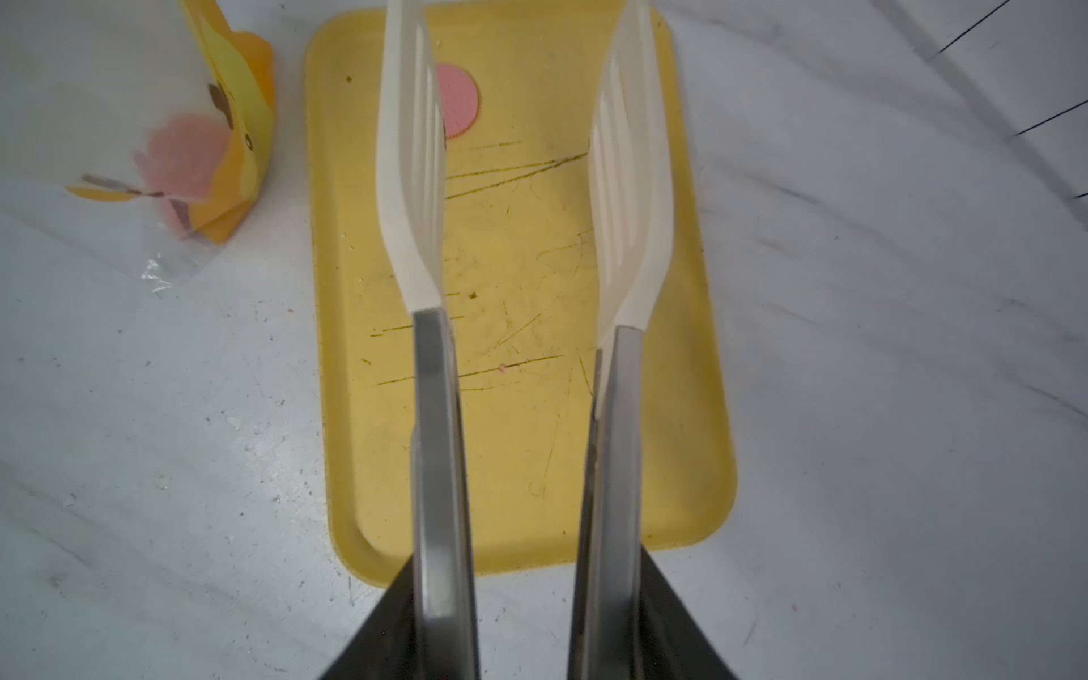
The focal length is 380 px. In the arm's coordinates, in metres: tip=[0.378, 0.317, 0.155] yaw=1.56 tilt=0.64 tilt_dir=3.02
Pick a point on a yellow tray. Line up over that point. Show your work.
Yellow tray: at (519, 471)
Where the gripper would land: (512, 476)
Gap right in the picture ≈ 0.005 m
Gap up in the picture ≈ 0.003 m
Picture right, in the arm's axes = (cos(yaw), sin(yaw)) = (cos(1.56), sin(1.56)) = (0.011, 1.000)
Picture up, in the arm's axes = (-sin(yaw), cos(yaw)) = (-1.000, 0.011)
Move = gap right × picture right + gap up × picture up = 0.005 × (0.011, 1.000) + 0.003 × (-1.000, 0.011) = (-0.003, 0.005) m
New position = tip + move = (0.378, 0.317) + (-0.003, 0.005) = (0.375, 0.322) m
Distance to move = √((-0.003)² + 0.005²) = 0.006 m
Lined up to begin with (within 0.02 m)? 0.006 < 0.02, so yes
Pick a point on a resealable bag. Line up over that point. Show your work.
Resealable bag: at (175, 159)
Where the gripper would land: (512, 476)
Gap right in the picture ≈ -0.150 m
Gap up in the picture ≈ 0.133 m
Picture right, in the arm's axes = (cos(yaw), sin(yaw)) = (cos(1.56), sin(1.56)) = (0.011, 1.000)
Picture up, in the arm's axes = (-sin(yaw), cos(yaw)) = (-1.000, 0.011)
Move = gap right × picture right + gap up × picture up = -0.150 × (0.011, 1.000) + 0.133 × (-1.000, 0.011) = (-0.135, -0.149) m
New position = tip + move = (0.378, 0.317) + (-0.135, -0.149) = (0.243, 0.168) m
Distance to move = √((-0.135)² + (-0.149)²) = 0.201 m
Lined up to begin with (within 0.02 m)? 0.201 ≥ 0.02, so no
